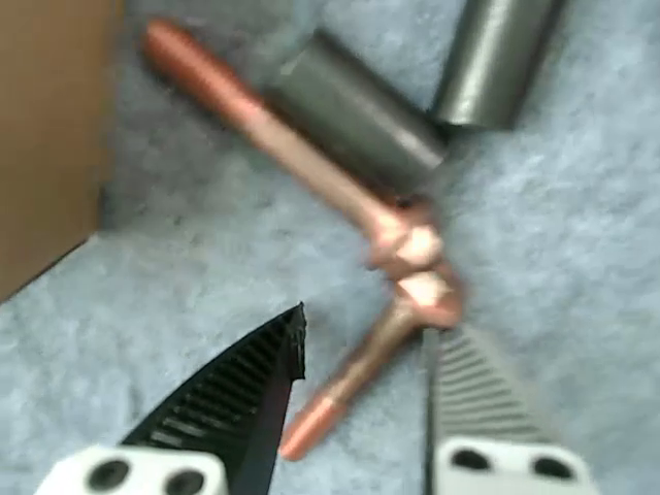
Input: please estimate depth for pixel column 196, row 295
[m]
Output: It's 0.122 meters away.
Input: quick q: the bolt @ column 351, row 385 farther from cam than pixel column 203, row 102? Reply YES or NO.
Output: YES
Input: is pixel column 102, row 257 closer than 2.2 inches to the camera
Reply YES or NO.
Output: NO
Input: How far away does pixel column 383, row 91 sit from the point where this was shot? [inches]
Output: Looks like 3.9 inches.
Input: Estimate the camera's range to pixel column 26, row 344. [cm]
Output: Looks like 13.2 centimeters.
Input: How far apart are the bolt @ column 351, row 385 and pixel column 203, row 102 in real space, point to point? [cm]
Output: That's roughly 8.2 centimeters.
